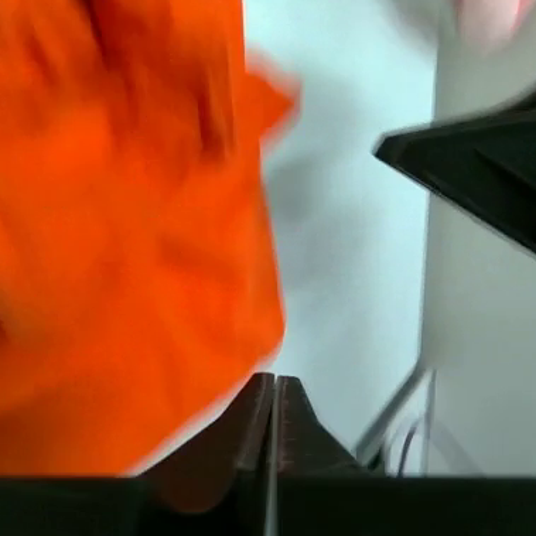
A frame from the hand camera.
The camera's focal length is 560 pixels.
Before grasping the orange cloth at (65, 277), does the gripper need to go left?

yes

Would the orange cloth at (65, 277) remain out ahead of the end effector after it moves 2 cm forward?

yes

